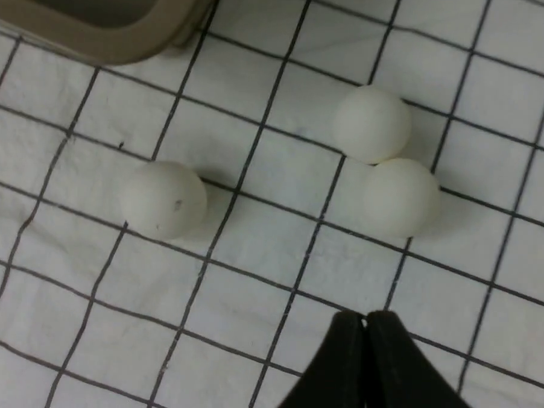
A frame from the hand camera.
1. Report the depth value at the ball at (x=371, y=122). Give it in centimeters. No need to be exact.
29
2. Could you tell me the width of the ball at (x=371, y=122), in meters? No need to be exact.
0.04
